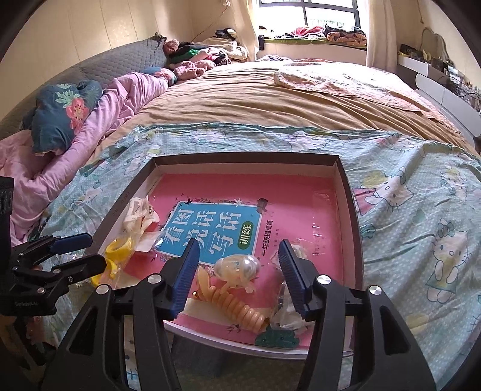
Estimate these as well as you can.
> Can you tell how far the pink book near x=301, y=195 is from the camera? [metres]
~0.225 m
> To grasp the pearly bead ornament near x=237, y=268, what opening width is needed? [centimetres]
~3.6 cm
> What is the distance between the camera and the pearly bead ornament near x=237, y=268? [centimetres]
~13.8 cm
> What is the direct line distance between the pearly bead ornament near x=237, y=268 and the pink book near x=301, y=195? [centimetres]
~13.2 cm
